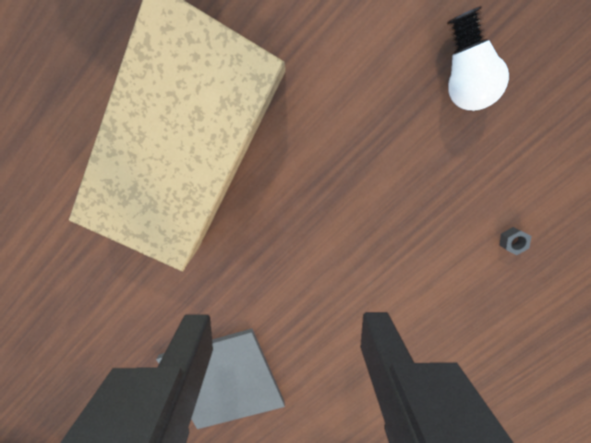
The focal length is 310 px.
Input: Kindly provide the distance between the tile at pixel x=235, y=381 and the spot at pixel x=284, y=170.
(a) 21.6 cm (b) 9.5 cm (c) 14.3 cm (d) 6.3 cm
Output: (c)
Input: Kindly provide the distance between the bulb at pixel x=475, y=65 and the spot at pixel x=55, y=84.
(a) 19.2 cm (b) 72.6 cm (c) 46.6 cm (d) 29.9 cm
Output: (a)
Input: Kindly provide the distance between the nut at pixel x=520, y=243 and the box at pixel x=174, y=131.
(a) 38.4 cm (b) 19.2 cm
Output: (b)
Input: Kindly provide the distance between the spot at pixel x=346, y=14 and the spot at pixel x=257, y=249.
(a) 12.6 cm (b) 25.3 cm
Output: (a)
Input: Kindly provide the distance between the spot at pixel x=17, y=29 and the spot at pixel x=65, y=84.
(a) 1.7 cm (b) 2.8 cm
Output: (b)
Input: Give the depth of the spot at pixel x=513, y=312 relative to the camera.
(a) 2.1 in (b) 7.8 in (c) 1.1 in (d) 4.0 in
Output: (b)
